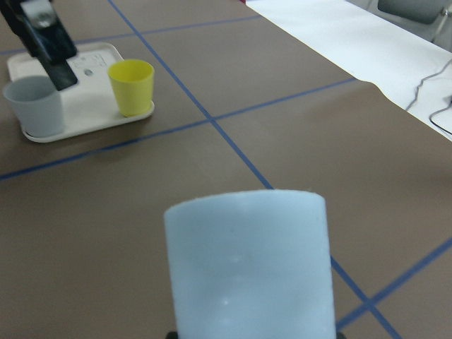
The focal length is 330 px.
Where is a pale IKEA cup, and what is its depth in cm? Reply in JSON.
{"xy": [250, 260], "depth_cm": 11.4}
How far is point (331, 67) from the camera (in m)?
0.814
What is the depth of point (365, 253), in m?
0.443
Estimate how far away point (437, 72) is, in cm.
108.9
